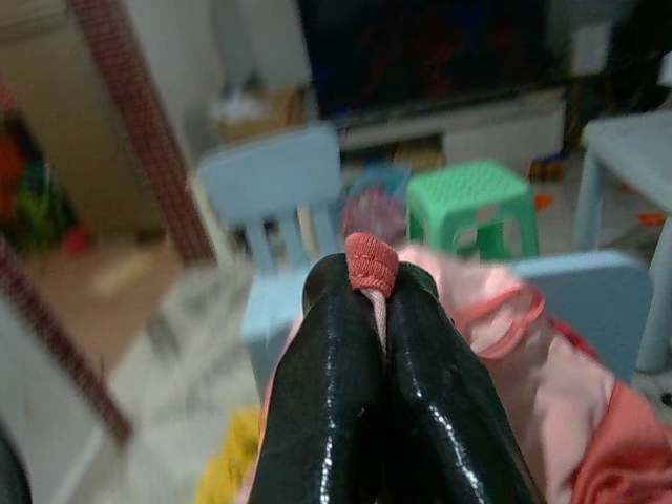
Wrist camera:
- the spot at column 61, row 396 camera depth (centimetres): 98.4
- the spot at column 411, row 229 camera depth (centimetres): 122.6
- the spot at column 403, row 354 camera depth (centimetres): 6.3
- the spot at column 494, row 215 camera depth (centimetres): 101.5
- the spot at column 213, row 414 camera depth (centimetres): 114.2
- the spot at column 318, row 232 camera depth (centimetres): 114.4
